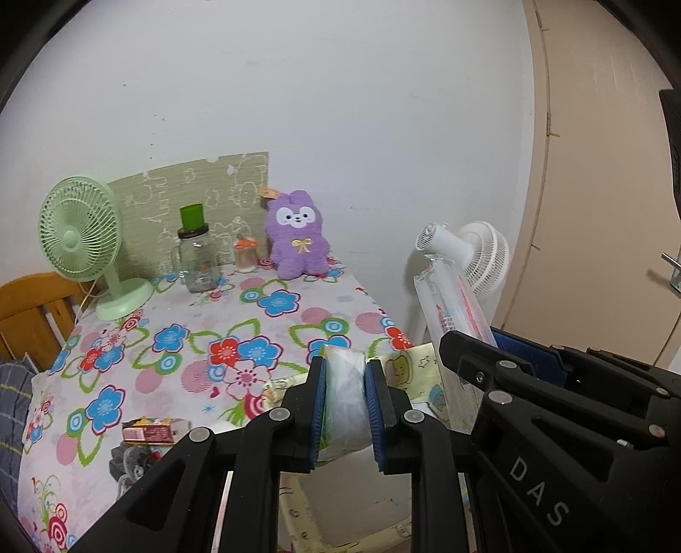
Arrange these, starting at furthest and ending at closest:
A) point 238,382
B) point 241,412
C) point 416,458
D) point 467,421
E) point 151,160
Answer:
point 151,160 → point 238,382 → point 241,412 → point 467,421 → point 416,458

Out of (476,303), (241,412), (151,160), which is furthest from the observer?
(151,160)

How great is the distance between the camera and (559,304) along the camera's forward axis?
825mm

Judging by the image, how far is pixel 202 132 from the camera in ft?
1.523

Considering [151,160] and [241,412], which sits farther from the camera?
[151,160]

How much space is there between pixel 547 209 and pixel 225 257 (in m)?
1.200

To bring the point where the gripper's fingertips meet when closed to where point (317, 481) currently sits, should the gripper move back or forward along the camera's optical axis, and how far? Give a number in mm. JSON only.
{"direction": "forward", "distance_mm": 81}

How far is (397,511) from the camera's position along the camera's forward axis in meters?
0.182

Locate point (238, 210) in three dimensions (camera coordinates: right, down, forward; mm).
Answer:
(-266, -219, 600)

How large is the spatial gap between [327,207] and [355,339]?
418 mm

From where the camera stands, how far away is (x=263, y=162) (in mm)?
563

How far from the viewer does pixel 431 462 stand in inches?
2.15

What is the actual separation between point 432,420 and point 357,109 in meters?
0.728

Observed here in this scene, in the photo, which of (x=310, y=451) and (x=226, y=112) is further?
(x=226, y=112)

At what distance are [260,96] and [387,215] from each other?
499 millimetres

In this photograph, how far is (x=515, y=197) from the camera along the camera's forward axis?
917 millimetres

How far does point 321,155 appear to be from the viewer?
1.985 feet

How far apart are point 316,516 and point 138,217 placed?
0.713 m

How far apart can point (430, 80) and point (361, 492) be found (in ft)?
3.146

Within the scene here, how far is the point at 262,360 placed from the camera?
0.363 m

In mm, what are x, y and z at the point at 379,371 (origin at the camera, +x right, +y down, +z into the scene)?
(15, 32, 110)

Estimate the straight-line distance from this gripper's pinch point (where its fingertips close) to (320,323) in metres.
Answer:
0.317

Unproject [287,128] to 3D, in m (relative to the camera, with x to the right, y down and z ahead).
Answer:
(-0.137, -0.415, 0.538)

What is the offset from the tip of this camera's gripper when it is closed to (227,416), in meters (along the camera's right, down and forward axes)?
(-0.141, 0.110, 0.145)

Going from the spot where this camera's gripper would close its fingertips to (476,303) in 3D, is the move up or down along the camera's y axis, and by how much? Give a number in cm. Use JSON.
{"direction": "up", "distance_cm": 3.2}

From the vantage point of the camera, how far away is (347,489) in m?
0.204

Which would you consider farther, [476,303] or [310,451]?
[476,303]
